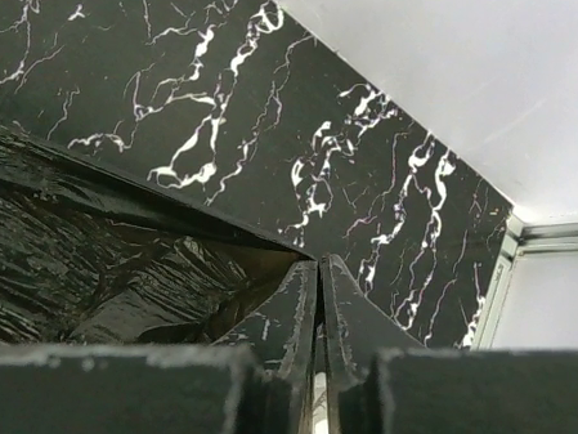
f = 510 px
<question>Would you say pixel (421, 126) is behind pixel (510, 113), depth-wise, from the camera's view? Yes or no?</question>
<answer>yes</answer>
